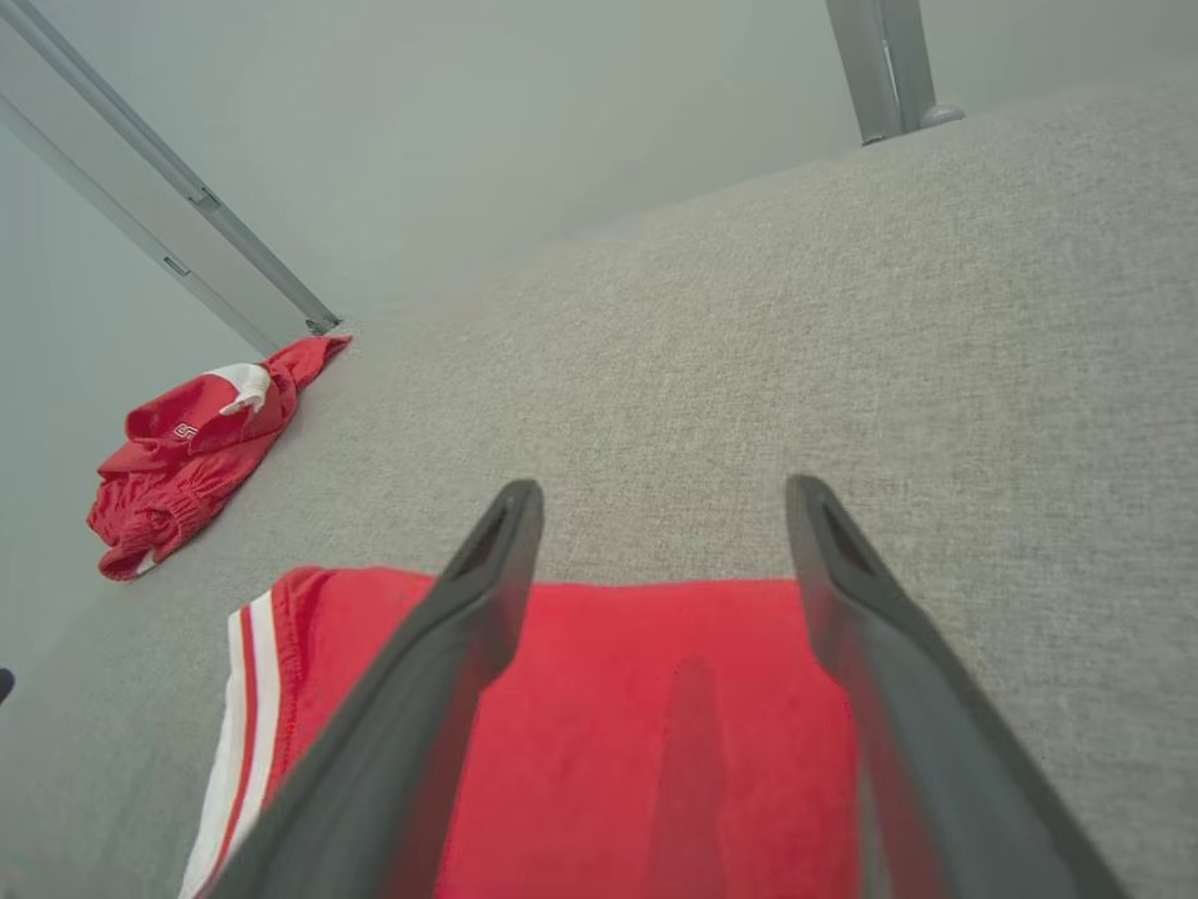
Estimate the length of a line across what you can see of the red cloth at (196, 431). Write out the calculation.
Physical size ≈ 8.1 cm
Endpoints: (156, 399), (250, 474)
Apparent size = √((250 − 156)² + (474 − 399)²) = 120 px
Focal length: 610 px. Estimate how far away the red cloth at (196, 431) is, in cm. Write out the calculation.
Depth = focal length × physical size / apparent size = 610 × 8.1 / 120 = 41.2 cm
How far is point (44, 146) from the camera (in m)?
0.754
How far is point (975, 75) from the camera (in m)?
0.512
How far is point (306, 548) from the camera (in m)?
0.302
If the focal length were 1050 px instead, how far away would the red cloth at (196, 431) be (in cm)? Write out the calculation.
Depth = focal length × physical size / apparent size = 1050 × 8.1 / 120 = 70.9 cm
